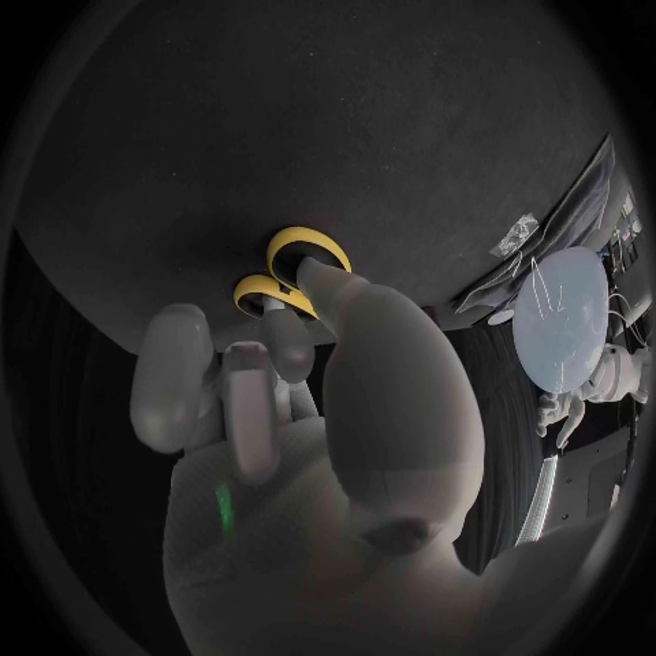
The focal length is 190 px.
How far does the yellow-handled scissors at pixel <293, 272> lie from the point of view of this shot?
~5.2 inches
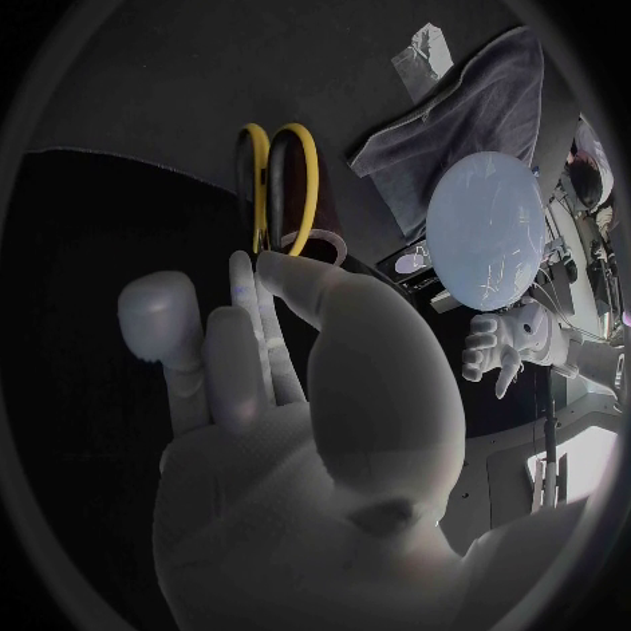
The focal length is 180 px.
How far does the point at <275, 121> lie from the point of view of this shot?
~5.5 inches
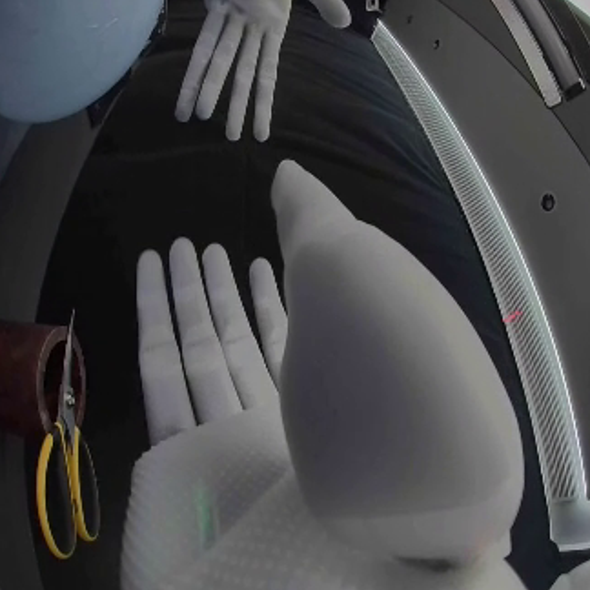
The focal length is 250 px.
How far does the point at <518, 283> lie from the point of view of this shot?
~33.8 inches
